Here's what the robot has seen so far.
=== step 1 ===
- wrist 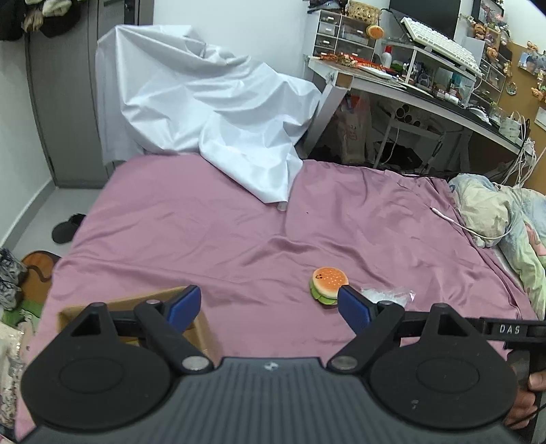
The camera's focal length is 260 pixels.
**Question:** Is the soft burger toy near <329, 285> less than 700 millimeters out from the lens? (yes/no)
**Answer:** Yes

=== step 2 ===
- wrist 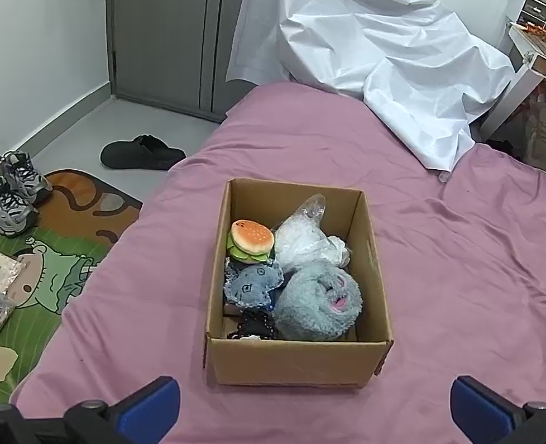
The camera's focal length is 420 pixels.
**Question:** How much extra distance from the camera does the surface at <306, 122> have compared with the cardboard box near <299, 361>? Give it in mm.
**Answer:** 400 millimeters

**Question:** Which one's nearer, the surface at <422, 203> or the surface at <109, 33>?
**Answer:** The surface at <422, 203>

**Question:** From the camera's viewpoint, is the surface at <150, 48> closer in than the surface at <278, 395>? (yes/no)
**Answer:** No

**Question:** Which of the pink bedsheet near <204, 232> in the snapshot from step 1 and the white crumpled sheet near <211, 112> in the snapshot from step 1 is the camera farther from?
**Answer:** The white crumpled sheet

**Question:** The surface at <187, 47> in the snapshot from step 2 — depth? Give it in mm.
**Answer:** 1458 millimeters

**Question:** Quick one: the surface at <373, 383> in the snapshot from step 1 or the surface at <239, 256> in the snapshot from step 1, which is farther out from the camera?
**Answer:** The surface at <239, 256> in the snapshot from step 1

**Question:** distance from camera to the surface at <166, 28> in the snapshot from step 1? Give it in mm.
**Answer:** 639 millimeters

